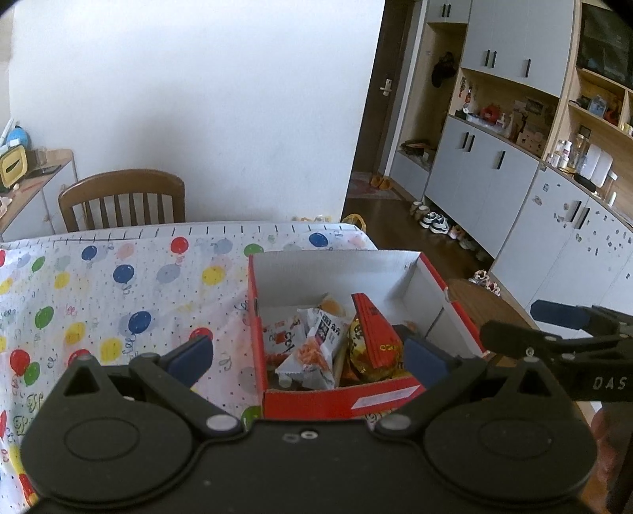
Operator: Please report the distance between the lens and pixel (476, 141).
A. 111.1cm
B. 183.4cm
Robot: B. 183.4cm
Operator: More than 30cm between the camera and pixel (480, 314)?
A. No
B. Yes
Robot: B. Yes
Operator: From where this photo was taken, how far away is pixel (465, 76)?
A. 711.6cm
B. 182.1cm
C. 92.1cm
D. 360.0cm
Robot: B. 182.1cm
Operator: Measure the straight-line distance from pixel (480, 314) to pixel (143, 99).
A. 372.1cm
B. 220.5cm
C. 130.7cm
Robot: C. 130.7cm
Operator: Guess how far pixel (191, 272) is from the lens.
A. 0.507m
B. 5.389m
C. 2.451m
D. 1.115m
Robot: A. 0.507m
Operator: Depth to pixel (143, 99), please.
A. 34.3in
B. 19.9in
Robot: A. 34.3in
